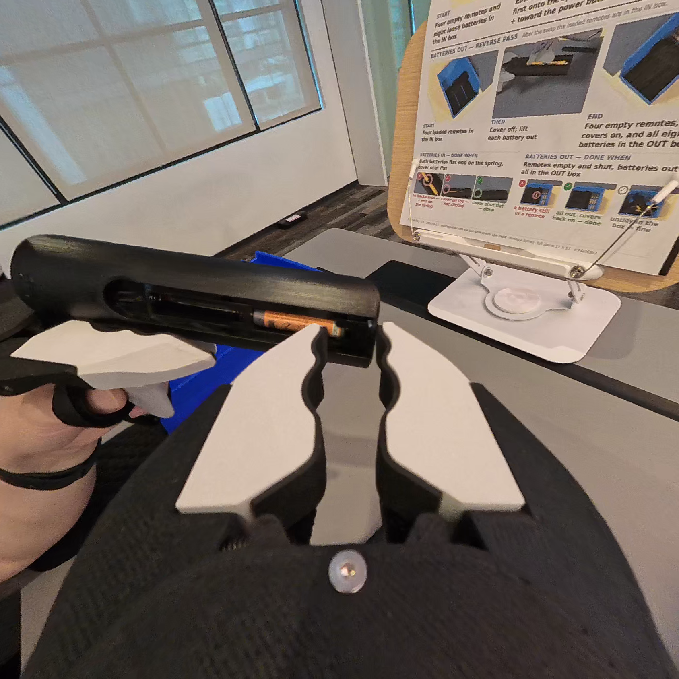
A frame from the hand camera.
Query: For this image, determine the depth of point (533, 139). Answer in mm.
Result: 308 millimetres
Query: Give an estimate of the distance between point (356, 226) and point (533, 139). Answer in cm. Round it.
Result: 256 centimetres
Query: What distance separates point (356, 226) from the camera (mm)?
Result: 2754 millimetres
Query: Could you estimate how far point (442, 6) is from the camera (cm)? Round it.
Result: 34 centimetres
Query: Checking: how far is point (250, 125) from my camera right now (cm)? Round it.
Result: 279 centimetres
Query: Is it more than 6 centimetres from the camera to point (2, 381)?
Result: Yes
